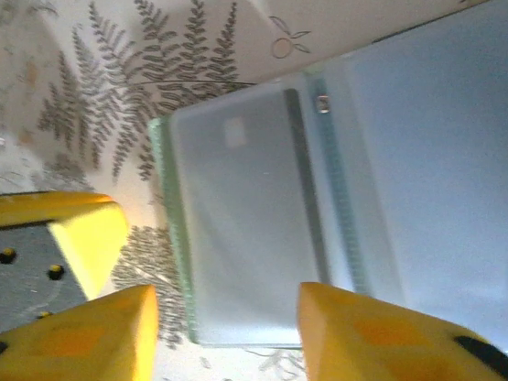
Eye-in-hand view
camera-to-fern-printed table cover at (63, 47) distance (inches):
8
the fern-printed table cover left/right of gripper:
left
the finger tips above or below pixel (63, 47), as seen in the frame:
below
